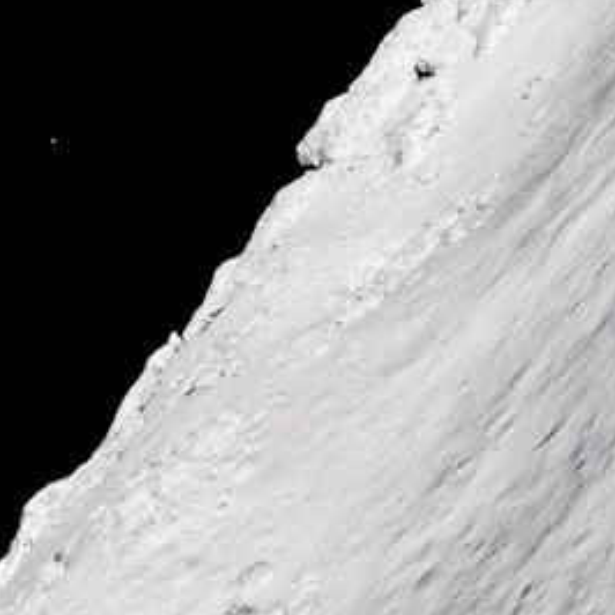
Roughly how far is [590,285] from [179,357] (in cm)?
3639

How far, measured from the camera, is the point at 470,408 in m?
21.3

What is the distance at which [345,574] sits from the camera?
19730 mm

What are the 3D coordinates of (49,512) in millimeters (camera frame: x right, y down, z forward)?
(-16773, 12955, 47803)

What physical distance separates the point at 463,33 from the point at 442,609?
65435mm

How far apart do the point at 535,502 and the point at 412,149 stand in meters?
42.2

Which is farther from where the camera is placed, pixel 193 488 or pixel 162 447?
pixel 162 447

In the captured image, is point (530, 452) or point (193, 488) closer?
point (530, 452)

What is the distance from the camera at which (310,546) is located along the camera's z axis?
22.1 m

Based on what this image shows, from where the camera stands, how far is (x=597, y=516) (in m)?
13.6

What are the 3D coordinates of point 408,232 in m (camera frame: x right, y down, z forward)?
(5.01, -4.25, 40.80)

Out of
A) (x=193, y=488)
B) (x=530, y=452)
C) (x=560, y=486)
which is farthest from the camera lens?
(x=193, y=488)

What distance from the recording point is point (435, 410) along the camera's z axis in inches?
902

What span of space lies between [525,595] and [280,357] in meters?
23.1

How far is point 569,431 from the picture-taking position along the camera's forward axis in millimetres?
16224

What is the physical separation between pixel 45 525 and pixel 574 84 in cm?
4070

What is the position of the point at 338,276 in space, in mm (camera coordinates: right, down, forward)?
(1453, -2007, 42860)

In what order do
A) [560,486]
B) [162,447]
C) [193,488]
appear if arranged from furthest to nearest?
[162,447] > [193,488] > [560,486]

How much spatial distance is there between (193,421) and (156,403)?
29.9ft

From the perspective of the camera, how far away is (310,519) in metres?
23.3

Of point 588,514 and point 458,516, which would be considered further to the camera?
point 458,516

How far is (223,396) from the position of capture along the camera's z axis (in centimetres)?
3686

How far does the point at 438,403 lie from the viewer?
2315cm
